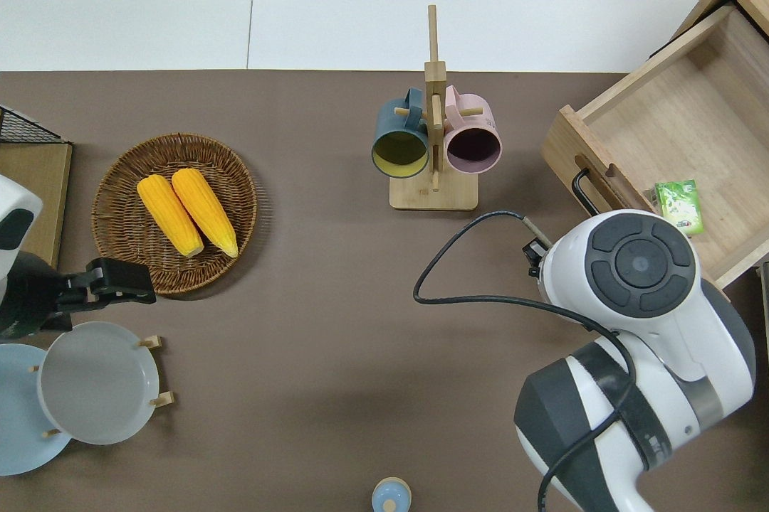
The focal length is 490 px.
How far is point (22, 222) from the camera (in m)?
0.349
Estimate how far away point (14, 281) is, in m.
0.367
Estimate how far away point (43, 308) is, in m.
0.394
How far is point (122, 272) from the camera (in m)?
0.447
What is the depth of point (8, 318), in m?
0.368
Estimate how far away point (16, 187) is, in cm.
34.9
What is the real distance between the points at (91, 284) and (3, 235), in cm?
9.8
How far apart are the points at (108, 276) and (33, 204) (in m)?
0.093
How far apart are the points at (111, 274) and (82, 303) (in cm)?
4.5
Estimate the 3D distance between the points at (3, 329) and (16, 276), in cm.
4.2
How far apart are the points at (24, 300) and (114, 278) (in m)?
0.065
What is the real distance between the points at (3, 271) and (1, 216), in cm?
3.9
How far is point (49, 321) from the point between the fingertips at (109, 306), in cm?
5.0
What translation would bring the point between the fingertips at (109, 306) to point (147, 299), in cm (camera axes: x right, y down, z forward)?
4.9, -0.9, -1.3
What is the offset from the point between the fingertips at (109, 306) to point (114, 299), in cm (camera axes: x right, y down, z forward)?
4.3, -1.2, -5.5
